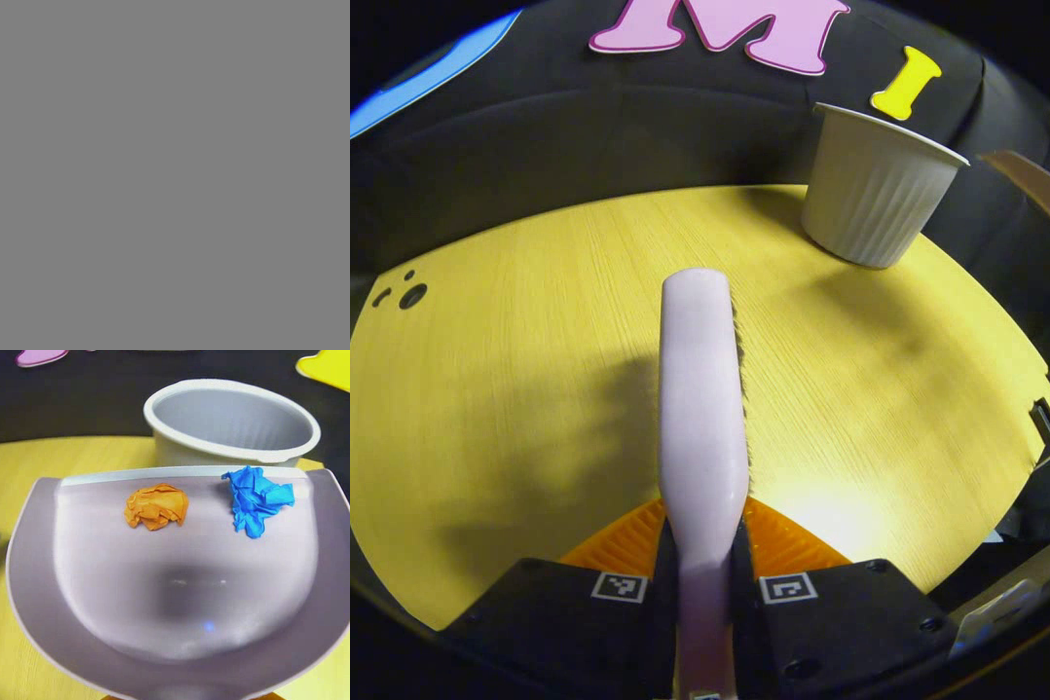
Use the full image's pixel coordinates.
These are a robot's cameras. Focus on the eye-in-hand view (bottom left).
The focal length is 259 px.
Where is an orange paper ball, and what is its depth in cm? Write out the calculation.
Pixel: (156, 506)
Edges: (123, 513), (188, 501)
Size in the image = √((188 − 123)² + (513 − 501)²) = 66 px
True size ≈ 4.5 cm
Depth = focal length × true size / size in the image = 259 × 4.5 / 66 = 17.7 cm
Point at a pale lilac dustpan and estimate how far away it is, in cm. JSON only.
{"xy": [188, 604], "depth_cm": 16.0}
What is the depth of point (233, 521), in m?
0.168
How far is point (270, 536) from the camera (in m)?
0.168
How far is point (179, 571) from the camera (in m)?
0.166
